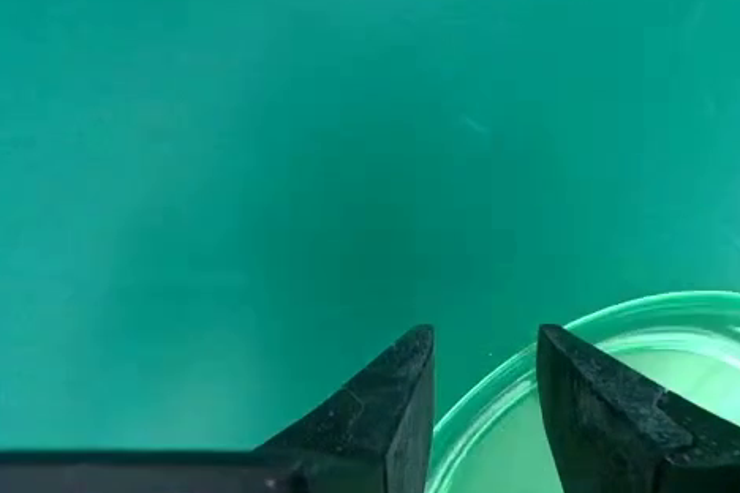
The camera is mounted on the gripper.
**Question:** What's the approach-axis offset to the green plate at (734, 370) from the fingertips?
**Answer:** 1.2 in.

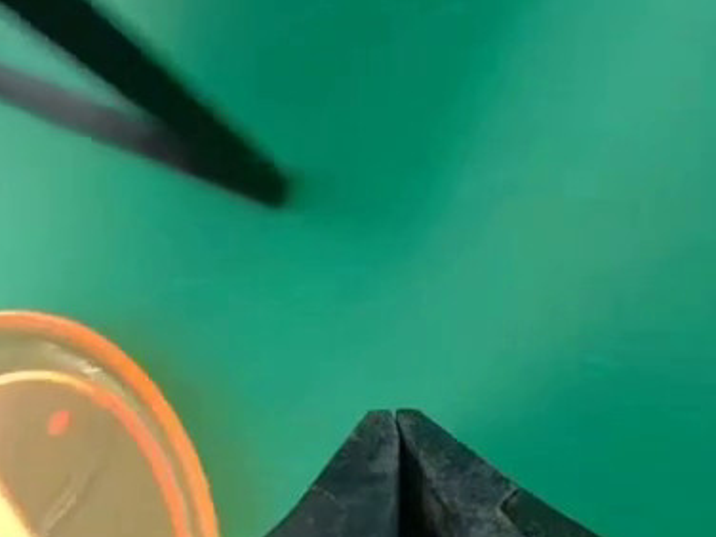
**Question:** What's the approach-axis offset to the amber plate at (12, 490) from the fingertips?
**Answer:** 3.0 in.

